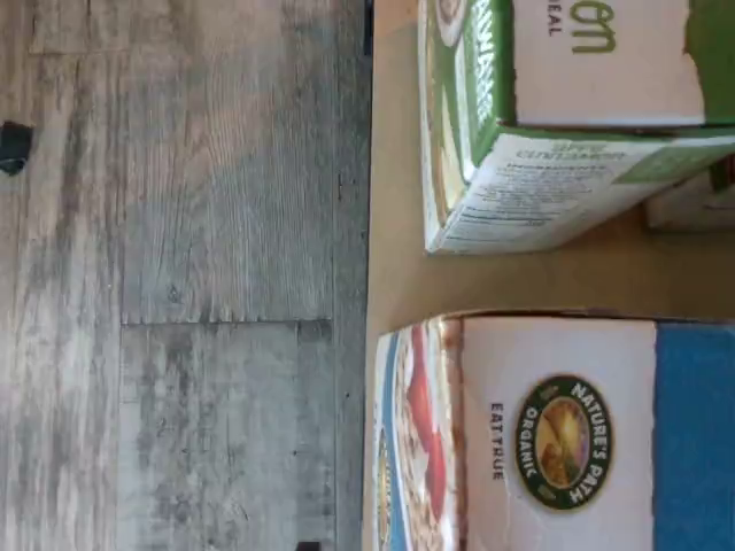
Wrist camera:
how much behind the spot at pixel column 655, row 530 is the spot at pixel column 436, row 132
around 10.5 cm
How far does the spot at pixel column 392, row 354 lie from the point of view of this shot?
around 25.6 cm
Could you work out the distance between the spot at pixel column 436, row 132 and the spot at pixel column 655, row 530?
around 15.7 cm
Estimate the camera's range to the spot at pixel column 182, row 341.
around 43.4 cm
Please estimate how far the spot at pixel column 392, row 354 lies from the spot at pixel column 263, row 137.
around 23.9 cm
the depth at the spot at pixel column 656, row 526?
around 15.2 cm
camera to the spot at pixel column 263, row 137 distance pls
around 44.7 cm
